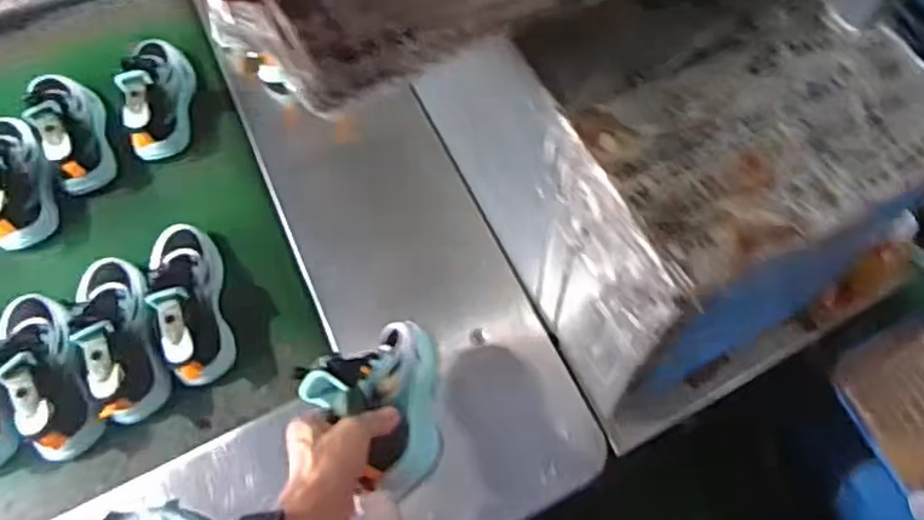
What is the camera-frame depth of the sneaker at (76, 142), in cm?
97.0
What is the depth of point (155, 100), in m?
0.970
